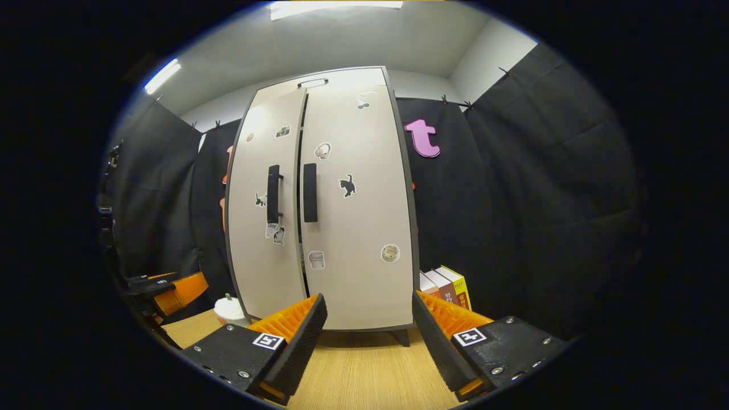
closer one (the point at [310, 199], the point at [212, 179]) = point at [310, 199]
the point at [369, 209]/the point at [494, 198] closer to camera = point at [369, 209]
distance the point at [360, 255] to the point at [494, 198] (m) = 0.861
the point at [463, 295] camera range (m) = 0.436
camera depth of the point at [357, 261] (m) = 0.413
